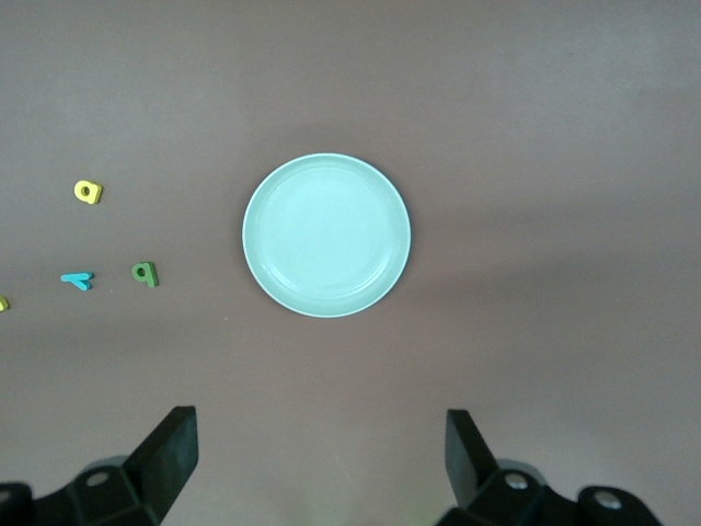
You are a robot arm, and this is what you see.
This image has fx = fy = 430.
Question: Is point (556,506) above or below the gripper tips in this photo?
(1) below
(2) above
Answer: 1

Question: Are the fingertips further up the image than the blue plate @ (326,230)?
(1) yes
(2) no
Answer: 2

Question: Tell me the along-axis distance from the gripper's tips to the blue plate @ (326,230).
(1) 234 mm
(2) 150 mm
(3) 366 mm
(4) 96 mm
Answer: 3

